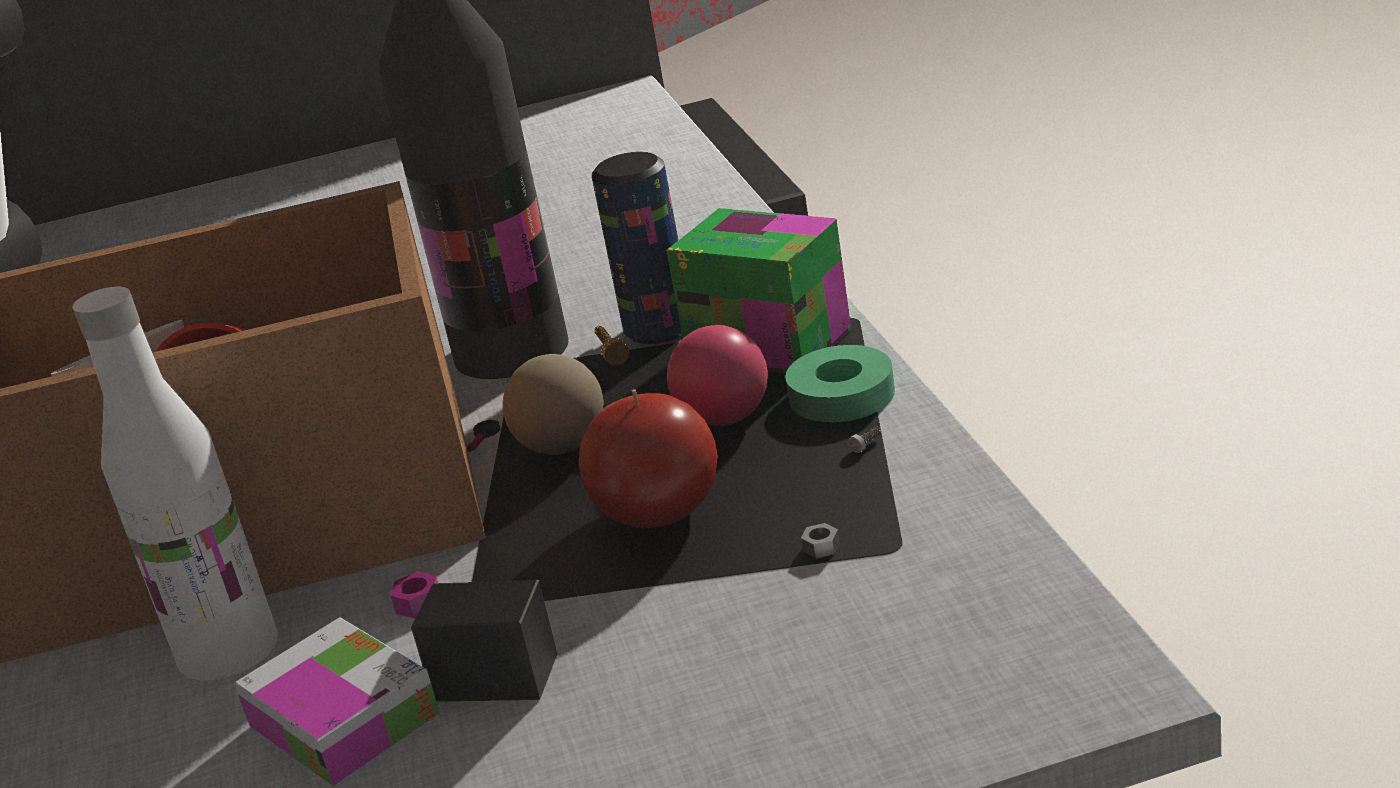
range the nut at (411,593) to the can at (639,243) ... 329 millimeters
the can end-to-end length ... 141 millimeters
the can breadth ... 51 millimeters
